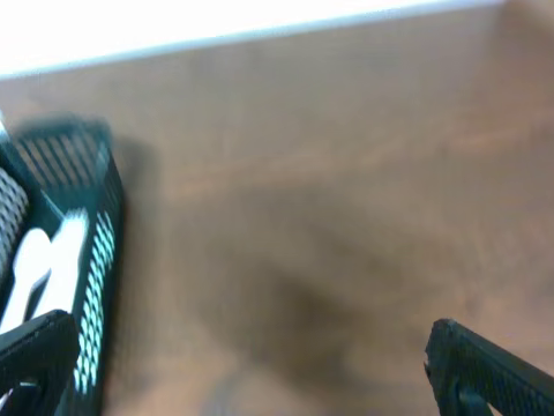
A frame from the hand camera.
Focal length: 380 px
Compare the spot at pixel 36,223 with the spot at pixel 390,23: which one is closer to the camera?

spot at pixel 36,223

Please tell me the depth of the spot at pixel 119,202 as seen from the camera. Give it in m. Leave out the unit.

0.385

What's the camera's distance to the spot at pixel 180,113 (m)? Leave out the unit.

0.494

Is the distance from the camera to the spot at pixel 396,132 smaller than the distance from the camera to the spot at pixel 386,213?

no

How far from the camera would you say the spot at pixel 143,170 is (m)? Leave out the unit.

0.433

